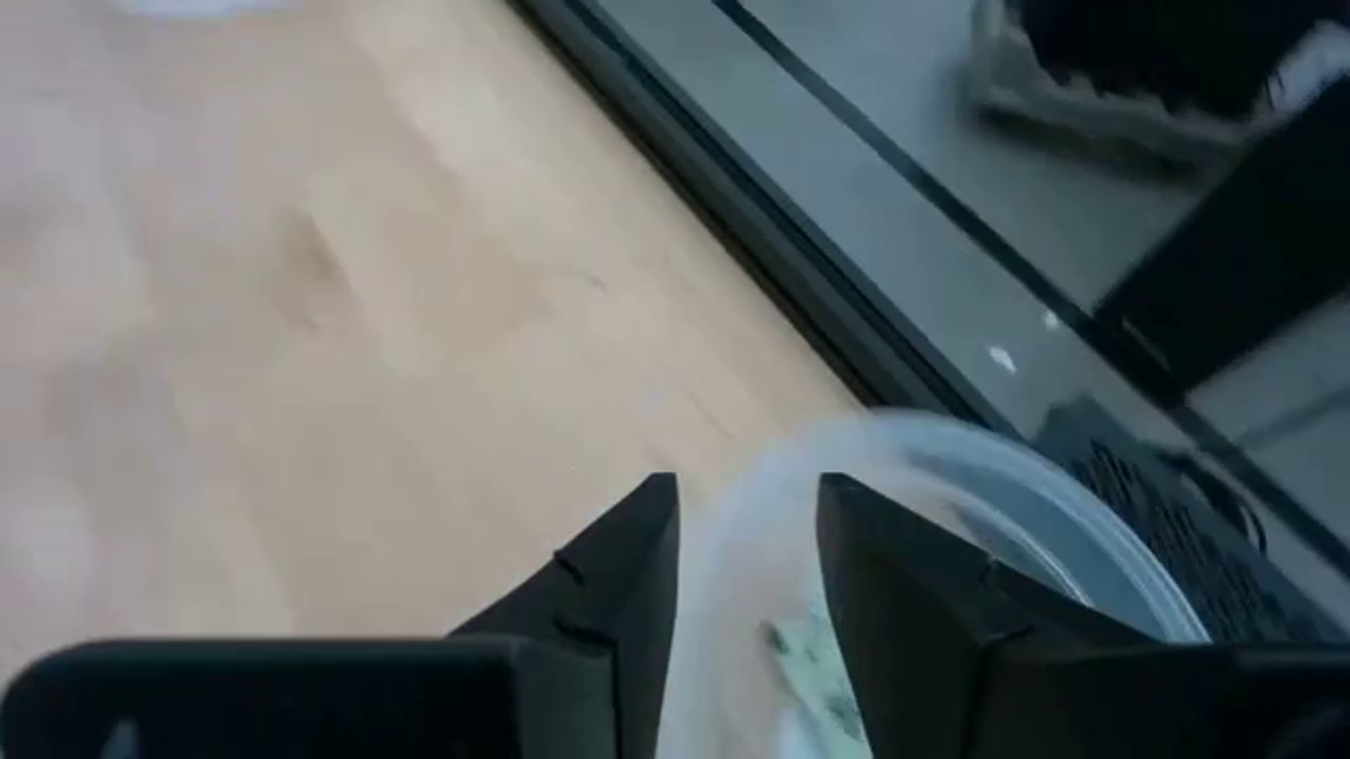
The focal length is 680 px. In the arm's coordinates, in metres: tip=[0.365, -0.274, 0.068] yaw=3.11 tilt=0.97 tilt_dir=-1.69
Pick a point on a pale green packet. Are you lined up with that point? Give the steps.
Pale green packet: pixel (802, 637)
Spot straight below the gripper: (685, 618)
Error right in the picture ≈ 0.028 m
Error up in the picture ≈ -0.004 m
Picture right, in the arm's axes = (cos(yaw), sin(yaw)) = (cos(3.11), sin(3.11)) = (-1.000, 0.032)
Picture up, in the arm's axes = (-sin(yaw), cos(yaw)) = (-0.032, -1.000)
Move = error right × picture right + error up × picture up = 0.028 × (-1.000, 0.032) + (-0.004) × (-0.032, -1.000) = (-0.028, 0.005) m
Goal = tip + move = (0.365, -0.274) + (-0.028, 0.005) = (0.337, -0.269) m
Length of the move = √((-0.028)² + 0.005²) = 0.028 m
Lined up (within 0.02 m)? 0.028 ≥ 0.02, so no
